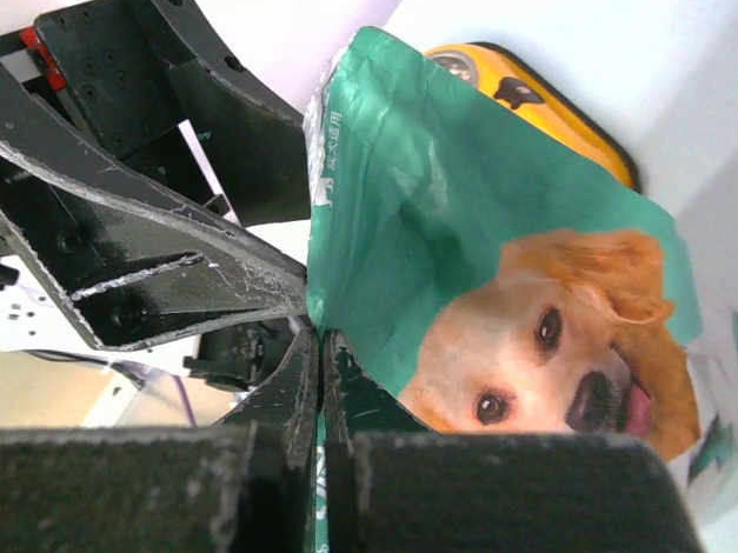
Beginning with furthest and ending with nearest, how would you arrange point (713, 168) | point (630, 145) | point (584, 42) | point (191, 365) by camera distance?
point (584, 42) > point (191, 365) > point (630, 145) > point (713, 168)

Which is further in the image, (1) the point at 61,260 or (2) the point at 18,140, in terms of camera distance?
(1) the point at 61,260

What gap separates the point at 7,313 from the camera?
44.2cm

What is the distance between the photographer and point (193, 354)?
510 mm

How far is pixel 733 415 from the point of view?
0.361 meters

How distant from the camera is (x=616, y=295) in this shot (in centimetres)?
16.2

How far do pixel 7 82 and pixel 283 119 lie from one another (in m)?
0.084

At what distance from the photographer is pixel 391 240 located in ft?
0.485

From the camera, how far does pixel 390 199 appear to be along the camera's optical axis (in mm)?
143

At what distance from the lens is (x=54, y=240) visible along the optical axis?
0.146m

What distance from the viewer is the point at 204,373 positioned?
1.653ft

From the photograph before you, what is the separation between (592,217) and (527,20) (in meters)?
0.515

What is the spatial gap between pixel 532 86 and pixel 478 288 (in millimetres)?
432

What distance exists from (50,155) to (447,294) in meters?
0.119

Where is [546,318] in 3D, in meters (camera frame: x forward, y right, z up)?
(0.159, 0.054, -0.013)

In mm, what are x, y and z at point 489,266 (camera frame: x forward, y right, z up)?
(156, 36, 3)

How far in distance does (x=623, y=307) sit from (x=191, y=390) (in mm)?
694

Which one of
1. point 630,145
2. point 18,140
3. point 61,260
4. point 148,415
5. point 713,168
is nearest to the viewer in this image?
point 18,140

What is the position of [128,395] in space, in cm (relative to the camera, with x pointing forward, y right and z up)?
(84.0, -41.6, -20.7)

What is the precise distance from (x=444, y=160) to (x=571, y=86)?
448mm

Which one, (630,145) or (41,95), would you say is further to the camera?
(630,145)

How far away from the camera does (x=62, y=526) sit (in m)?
0.029

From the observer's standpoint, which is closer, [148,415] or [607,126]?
[607,126]
